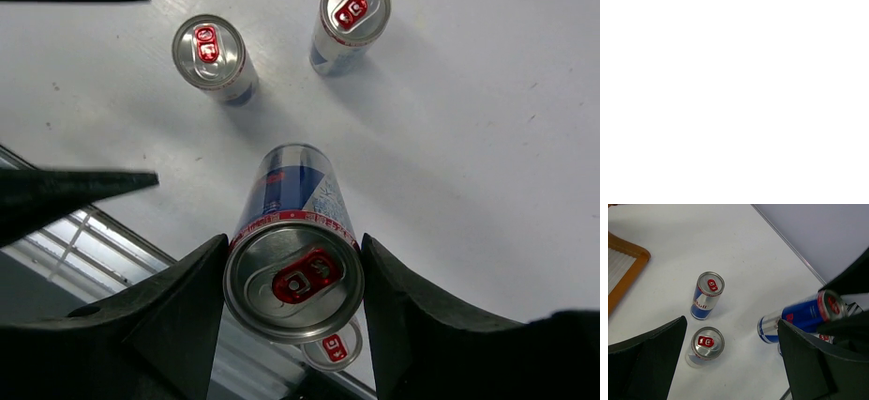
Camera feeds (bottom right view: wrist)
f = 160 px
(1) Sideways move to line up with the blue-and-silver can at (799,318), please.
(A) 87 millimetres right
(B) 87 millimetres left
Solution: (A) 87 millimetres right
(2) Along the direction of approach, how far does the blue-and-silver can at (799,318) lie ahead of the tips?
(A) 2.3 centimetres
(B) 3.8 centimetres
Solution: (B) 3.8 centimetres
